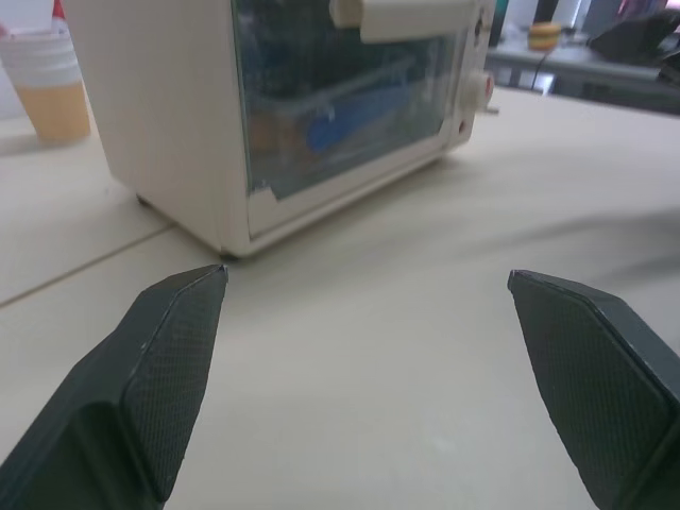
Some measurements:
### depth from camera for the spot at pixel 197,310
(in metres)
Somewhere near 0.082 m.

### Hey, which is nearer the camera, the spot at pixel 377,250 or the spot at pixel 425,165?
The spot at pixel 377,250.

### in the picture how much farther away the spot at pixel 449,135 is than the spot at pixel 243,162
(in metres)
0.179 m behind.

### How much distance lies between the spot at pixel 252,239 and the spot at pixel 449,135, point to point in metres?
Around 0.249 m.

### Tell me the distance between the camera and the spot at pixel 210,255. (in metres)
Roughly 0.301 m.

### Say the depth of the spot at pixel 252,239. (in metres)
The spot at pixel 252,239 sits about 0.272 m away.

